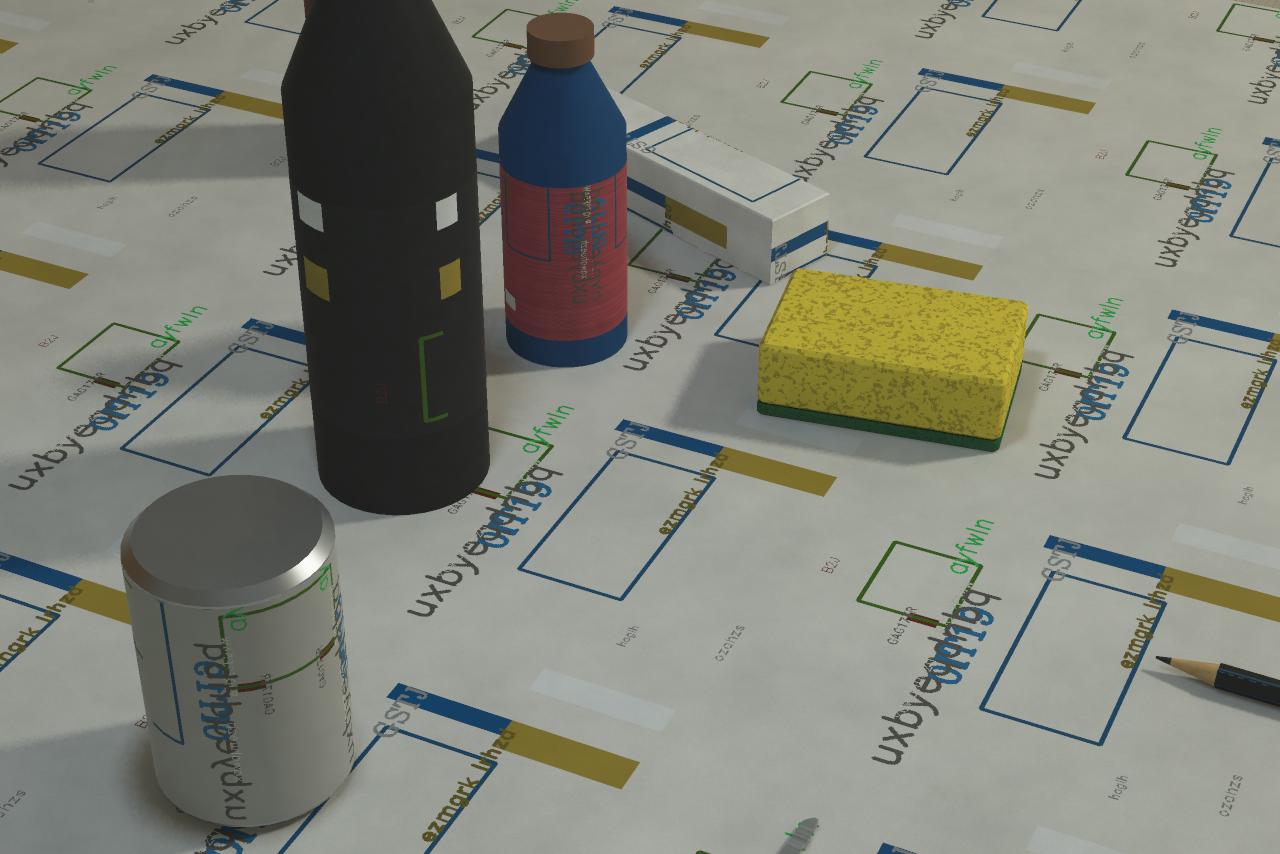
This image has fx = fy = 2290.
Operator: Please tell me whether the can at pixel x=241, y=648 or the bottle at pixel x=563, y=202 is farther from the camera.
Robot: bottle
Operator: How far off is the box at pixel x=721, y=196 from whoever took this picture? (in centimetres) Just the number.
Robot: 114.0
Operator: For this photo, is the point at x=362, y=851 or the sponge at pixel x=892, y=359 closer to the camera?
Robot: point at x=362, y=851
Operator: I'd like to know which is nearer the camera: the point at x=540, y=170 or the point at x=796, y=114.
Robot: point at x=540, y=170
